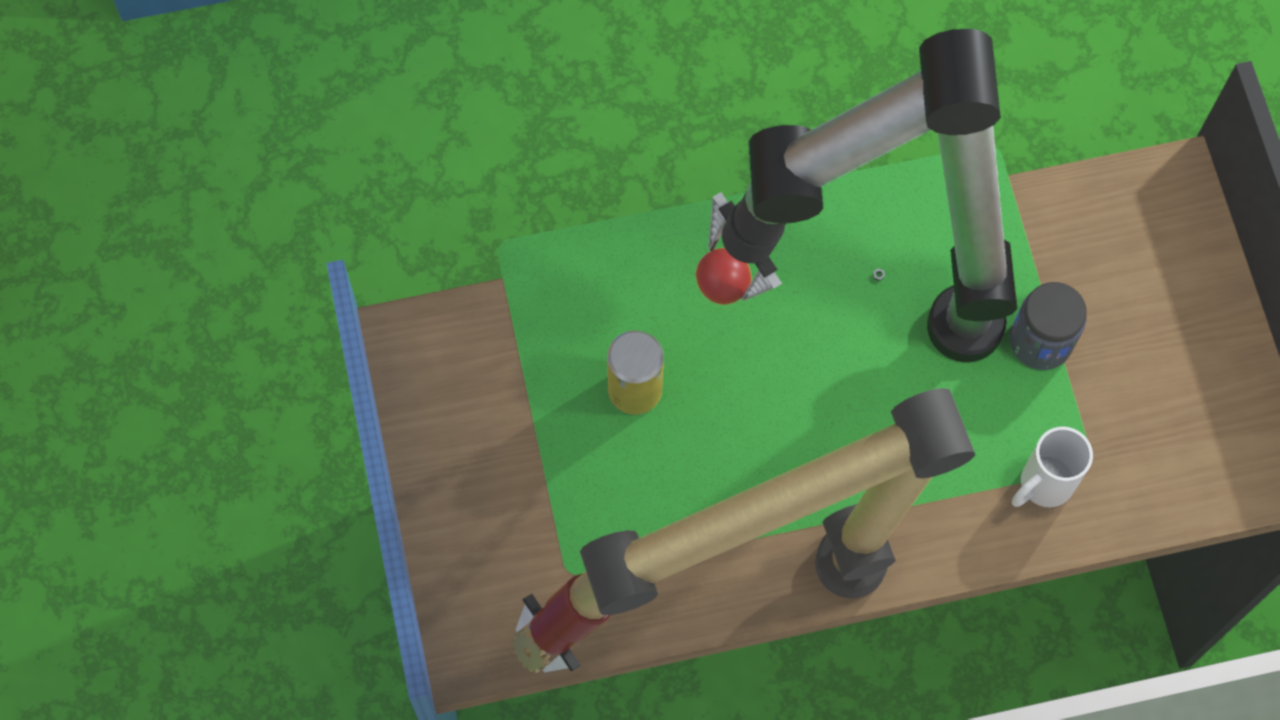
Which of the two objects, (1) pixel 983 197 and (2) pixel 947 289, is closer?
(1) pixel 983 197

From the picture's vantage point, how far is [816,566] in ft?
8.771

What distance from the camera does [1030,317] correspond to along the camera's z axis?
2.686m

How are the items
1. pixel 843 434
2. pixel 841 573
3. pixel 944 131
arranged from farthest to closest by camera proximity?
pixel 843 434, pixel 841 573, pixel 944 131

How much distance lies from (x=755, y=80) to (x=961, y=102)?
171.6cm

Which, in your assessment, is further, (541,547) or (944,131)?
(541,547)

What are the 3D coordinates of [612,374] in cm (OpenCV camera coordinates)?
(-3.2, 1.7, 265.6)

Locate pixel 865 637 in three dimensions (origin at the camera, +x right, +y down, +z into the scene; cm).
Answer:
(34.8, 42.8, 348.9)

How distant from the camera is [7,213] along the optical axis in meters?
3.726

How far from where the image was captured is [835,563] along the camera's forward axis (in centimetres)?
264.6

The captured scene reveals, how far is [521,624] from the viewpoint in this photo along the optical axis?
8.391 feet

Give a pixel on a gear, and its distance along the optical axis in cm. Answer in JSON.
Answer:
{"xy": [529, 651], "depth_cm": 257.4}

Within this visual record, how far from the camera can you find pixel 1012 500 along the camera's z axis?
2660 millimetres

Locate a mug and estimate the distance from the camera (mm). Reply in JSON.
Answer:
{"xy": [1054, 468], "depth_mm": 2729}

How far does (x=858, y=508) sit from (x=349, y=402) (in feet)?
4.370

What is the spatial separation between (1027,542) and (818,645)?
0.835 m

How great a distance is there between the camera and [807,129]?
2299 millimetres

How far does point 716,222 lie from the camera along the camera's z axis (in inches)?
100.31

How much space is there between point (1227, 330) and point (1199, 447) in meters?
0.160
